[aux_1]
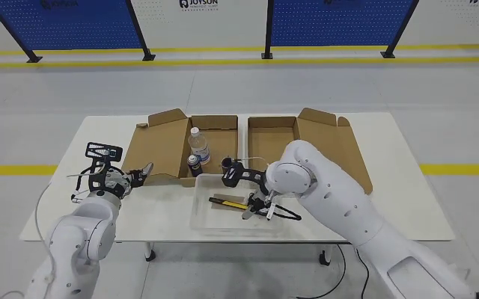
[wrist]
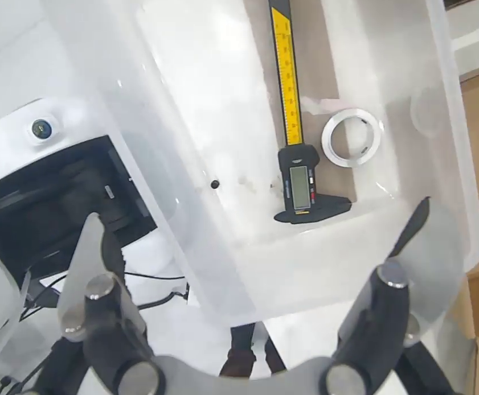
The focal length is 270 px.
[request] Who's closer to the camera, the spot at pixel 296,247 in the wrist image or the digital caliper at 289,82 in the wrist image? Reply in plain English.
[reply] The digital caliper at 289,82 in the wrist image is in front.
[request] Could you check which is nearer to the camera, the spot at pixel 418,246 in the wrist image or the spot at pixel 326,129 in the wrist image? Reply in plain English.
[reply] The closer one is the spot at pixel 418,246 in the wrist image.
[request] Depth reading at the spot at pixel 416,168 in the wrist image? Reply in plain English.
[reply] Maybe 20.9 centimeters.
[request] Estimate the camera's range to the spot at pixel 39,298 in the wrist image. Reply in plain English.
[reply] Roughly 86.8 centimeters from the viewpoint.
